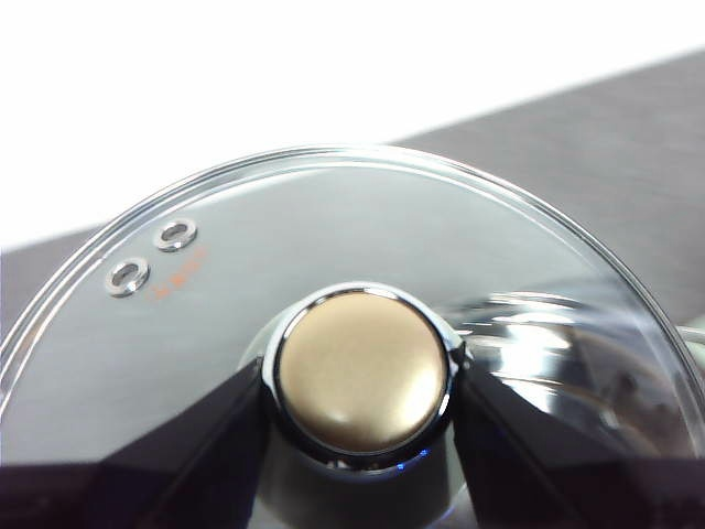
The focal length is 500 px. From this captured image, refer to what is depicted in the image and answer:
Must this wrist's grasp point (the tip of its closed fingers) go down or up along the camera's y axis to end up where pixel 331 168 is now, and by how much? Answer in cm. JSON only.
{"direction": "up", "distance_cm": 6.5}

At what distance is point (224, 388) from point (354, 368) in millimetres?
28

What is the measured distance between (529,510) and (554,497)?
0.43 inches

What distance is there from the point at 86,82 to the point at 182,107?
0.360 feet

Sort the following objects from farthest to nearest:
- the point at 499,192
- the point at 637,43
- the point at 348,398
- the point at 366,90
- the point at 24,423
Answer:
the point at 637,43
the point at 366,90
the point at 499,192
the point at 24,423
the point at 348,398

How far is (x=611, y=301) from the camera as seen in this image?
17.5 cm

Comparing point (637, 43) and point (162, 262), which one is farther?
point (637, 43)

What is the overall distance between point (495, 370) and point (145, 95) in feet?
1.969

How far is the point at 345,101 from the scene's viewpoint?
724 mm

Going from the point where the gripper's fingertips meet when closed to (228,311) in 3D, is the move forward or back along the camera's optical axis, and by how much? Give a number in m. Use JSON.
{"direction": "forward", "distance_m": 0.042}

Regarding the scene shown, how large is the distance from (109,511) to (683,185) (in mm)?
736

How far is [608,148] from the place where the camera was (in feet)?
2.320

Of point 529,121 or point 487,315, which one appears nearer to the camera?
point 487,315

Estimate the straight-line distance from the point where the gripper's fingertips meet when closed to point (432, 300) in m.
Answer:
0.066

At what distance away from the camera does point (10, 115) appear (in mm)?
587

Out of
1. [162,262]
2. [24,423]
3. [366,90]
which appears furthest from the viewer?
[366,90]

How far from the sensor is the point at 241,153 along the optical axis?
0.719m

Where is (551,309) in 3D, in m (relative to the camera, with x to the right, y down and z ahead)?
(0.070, 0.016, 0.184)

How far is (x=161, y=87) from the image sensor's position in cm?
62.8

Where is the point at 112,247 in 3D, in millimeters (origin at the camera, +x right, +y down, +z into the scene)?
(-87, -6, 177)

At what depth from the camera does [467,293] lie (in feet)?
0.633

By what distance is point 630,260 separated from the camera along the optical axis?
56.6 cm

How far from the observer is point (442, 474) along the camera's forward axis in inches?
4.48

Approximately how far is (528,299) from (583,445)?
4.36 inches

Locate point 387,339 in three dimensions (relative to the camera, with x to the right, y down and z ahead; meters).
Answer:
(0.006, 0.016, 0.109)

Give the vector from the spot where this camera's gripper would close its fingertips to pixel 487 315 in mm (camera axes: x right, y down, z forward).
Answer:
(48, -8, 57)

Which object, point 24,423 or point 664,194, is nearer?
point 24,423
